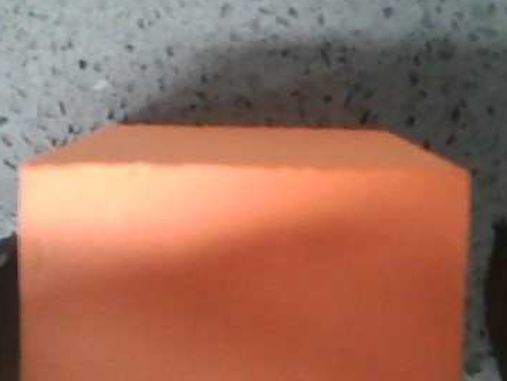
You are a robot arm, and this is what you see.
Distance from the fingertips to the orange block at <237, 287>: 2.6 cm.
